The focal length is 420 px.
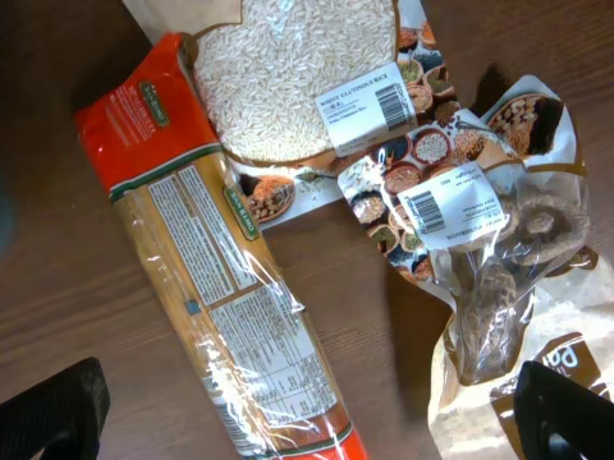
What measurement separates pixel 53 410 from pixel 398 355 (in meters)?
0.238

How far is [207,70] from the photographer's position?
0.769ft

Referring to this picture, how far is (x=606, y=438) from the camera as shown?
66 mm

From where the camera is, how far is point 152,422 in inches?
11.65

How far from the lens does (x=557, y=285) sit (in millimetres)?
242

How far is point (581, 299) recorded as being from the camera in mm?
244

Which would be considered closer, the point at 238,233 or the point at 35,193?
the point at 238,233

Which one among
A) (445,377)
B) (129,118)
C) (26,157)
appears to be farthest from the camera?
(26,157)

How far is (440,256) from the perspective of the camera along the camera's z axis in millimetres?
234

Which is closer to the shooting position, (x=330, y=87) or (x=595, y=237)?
(x=330, y=87)

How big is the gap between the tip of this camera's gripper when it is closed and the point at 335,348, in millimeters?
194

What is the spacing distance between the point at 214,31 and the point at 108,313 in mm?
198

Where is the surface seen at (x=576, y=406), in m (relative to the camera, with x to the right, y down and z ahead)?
(0.048, 0.032, 0.073)

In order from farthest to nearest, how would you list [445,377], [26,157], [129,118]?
[26,157] → [445,377] → [129,118]

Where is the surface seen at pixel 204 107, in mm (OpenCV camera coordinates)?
(-57, -68, 231)

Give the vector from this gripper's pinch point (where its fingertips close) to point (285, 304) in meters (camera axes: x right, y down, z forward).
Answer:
(-0.013, 0.008, 0.142)

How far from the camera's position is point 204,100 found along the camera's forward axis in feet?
0.770

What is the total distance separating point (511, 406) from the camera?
0.854 ft

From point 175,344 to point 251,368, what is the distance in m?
0.077

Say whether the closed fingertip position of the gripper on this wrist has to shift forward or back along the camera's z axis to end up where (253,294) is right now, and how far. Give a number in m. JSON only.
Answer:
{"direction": "forward", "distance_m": 0.140}

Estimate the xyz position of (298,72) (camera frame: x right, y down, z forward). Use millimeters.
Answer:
(-5, -90, 235)

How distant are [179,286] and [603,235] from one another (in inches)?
10.58

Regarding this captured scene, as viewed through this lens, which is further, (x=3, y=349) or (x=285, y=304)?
(x=3, y=349)

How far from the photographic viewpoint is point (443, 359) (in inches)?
9.75

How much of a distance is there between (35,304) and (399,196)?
0.847 feet

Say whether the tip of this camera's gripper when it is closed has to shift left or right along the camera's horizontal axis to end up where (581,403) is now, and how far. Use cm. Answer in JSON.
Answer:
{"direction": "right", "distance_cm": 4.8}

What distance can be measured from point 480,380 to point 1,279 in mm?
322
